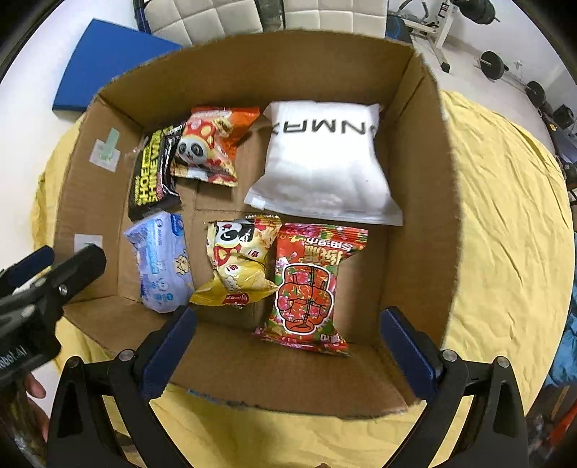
est. distance the open cardboard box at (414, 180) to point (441, 82)	82 mm
point (403, 311)–point (312, 102) distance	193 mm
dist point (432, 303) to point (429, 203)	66 mm
the open cardboard box at (414, 180) camera range	148 mm
camera range to point (368, 392)	114 mm
d(point (173, 290), point (368, 392))	191 mm
